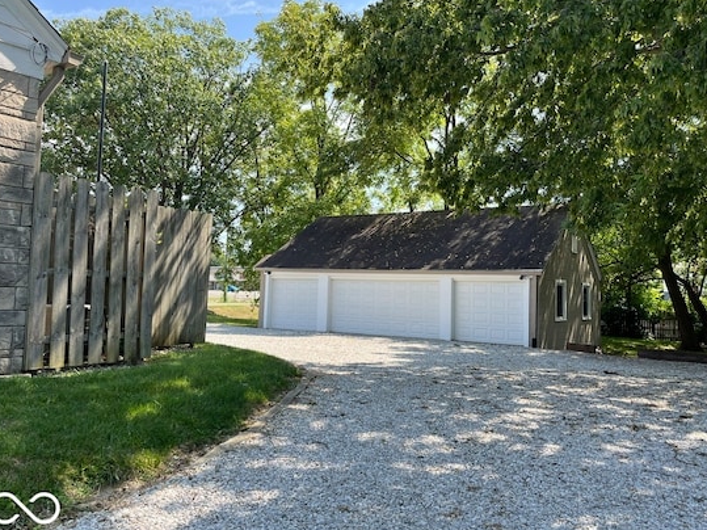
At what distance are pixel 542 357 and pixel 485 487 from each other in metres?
9.45

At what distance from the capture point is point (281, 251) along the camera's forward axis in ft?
72.6

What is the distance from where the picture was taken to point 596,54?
6799mm

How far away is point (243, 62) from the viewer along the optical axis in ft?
99.2

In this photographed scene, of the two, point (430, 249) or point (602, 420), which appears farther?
point (430, 249)

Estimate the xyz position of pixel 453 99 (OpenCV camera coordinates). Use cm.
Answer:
(166, -277, 913)

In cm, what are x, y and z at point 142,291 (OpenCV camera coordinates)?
(-306, 39, 817)

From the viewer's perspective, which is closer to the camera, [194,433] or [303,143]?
[194,433]

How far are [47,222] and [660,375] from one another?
10.6m

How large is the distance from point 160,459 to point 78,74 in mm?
27149

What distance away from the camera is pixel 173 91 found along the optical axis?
89.9 feet

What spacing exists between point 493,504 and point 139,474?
2.63 meters

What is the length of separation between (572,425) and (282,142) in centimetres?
2397

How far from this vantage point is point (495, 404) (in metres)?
7.30

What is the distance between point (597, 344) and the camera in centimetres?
2021

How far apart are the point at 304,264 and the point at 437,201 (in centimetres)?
1178

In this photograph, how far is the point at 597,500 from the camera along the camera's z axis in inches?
157

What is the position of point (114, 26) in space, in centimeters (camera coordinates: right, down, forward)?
(-1204, -1203, 2813)

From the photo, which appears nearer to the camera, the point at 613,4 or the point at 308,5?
the point at 613,4

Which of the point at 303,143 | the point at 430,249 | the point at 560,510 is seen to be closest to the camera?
the point at 560,510

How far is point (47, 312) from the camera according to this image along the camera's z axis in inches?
277

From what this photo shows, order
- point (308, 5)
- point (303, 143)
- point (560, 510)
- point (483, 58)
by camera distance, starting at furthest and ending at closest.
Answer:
point (303, 143), point (308, 5), point (483, 58), point (560, 510)

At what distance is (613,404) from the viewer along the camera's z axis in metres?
7.47
